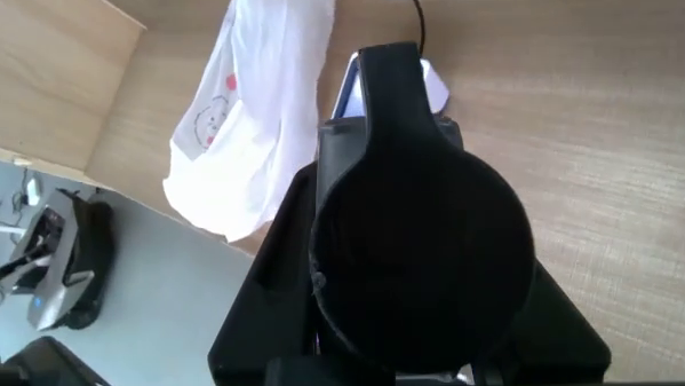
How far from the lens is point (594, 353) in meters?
0.069

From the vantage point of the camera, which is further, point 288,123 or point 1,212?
point 1,212

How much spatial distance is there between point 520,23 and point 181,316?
153.2 cm

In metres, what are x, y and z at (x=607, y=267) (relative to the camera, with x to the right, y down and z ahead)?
(0.210, 0.059, 0.291)

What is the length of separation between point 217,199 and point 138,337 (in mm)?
1471

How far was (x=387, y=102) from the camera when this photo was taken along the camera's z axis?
72mm

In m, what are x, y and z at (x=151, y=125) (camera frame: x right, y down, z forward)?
(-0.338, -0.120, 0.663)

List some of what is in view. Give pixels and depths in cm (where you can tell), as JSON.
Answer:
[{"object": "scanner", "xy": [436, 86], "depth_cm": 37.8}, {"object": "bottle", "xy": [416, 219]}]

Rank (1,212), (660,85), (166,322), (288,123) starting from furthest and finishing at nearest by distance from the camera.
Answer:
1. (1,212)
2. (166,322)
3. (288,123)
4. (660,85)

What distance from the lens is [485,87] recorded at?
38.3 centimetres

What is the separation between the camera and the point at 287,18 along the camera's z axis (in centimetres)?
44.9

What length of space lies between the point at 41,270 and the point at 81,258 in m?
0.207

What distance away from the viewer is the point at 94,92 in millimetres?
730

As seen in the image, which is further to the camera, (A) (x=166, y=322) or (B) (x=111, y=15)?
(A) (x=166, y=322)

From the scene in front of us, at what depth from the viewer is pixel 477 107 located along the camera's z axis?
38.1 cm

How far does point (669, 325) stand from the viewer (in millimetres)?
265

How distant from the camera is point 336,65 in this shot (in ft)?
1.607

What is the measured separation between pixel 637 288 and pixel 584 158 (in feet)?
0.363
